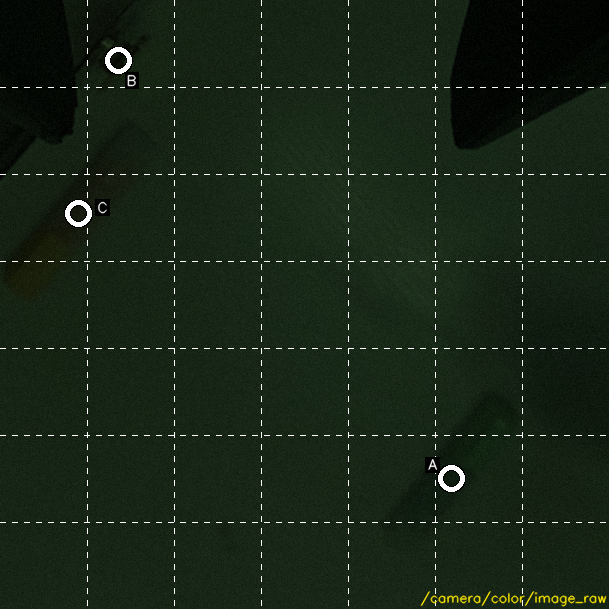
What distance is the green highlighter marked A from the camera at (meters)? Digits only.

0.480

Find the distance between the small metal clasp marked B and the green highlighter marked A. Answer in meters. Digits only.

0.327

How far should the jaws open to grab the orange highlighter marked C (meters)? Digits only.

0.026

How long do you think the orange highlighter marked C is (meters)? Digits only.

0.116

